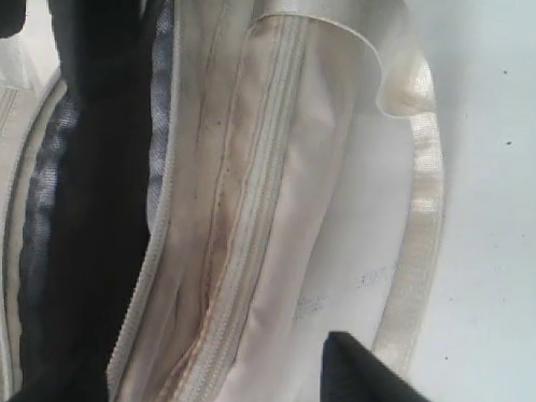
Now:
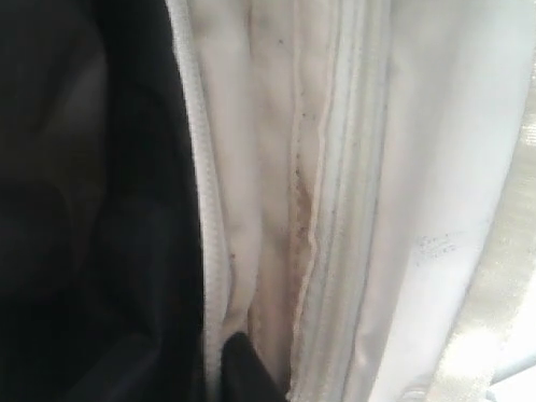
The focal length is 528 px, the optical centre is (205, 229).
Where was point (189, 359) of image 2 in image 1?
on the gripper
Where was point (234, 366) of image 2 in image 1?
on the gripper
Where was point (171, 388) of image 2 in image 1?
on the gripper
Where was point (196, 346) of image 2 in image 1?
on the gripper
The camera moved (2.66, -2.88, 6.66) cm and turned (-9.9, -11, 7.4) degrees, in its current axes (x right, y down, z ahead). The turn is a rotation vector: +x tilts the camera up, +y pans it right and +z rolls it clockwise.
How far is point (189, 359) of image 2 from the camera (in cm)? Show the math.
In image 1: it moves with the camera, so can't triangulate
Estimated depth ≈ 10.0 cm
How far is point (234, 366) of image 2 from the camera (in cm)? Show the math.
In image 1: it moves with the camera, so can't triangulate
Estimated depth ≈ 9.7 cm
